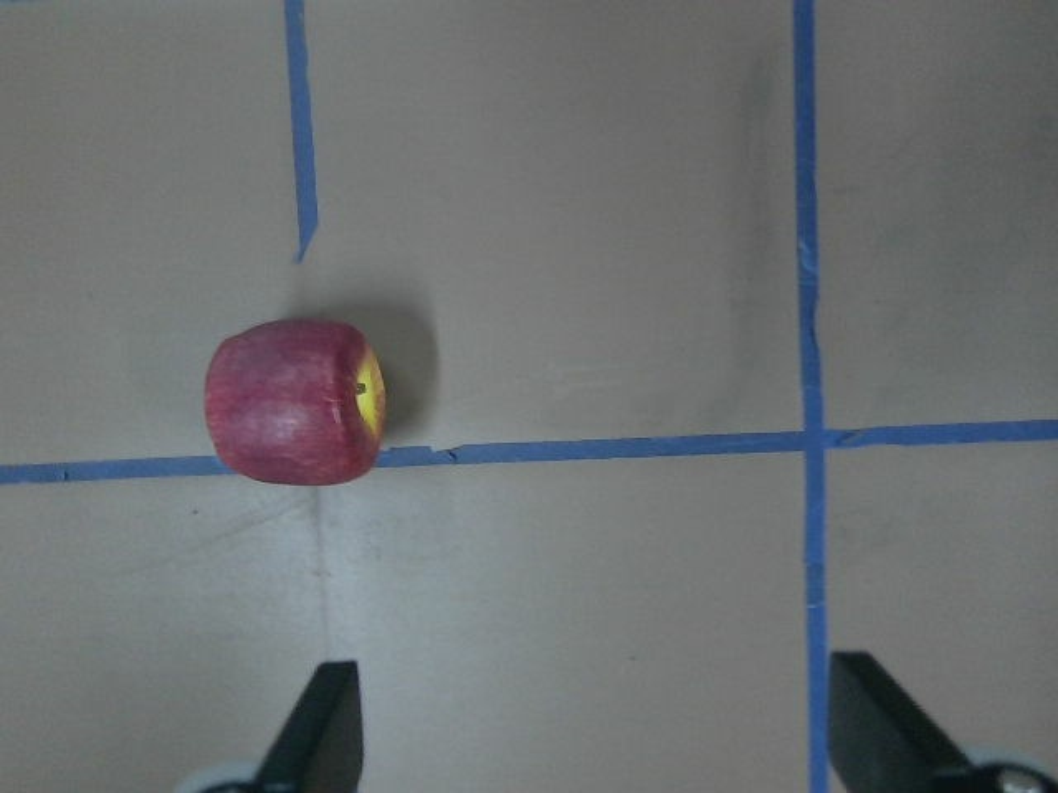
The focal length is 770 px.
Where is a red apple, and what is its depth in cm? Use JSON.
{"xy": [295, 392], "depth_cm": 31.9}
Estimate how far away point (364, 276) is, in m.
0.380
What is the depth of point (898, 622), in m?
0.386
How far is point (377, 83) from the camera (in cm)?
37.0
